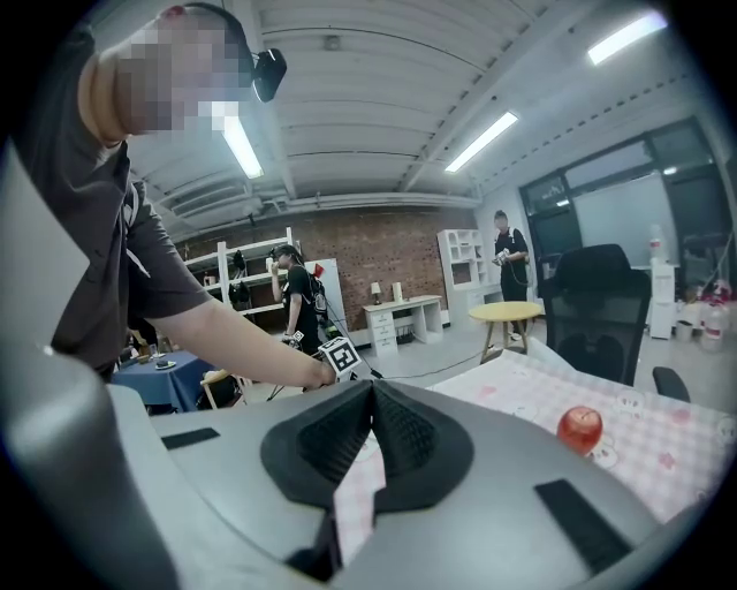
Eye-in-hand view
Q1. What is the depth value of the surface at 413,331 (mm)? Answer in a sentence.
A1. The camera is separated from the surface at 413,331 by 3088 millimetres.

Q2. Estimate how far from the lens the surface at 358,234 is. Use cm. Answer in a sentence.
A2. In this image, the depth of the surface at 358,234 is roughly 303.6 centimetres.

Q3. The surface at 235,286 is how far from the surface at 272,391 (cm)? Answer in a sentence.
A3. The vector from the surface at 272,391 to the surface at 235,286 has a length of 144.5 centimetres.

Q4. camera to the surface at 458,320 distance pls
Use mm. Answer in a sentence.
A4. Along the camera's viewing axis, the surface at 458,320 is 3154 millimetres out.

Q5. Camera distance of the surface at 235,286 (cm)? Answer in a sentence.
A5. The estimated depth of the surface at 235,286 from the camera is 196.0 centimetres.

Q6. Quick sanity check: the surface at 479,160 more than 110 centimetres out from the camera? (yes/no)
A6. Yes.

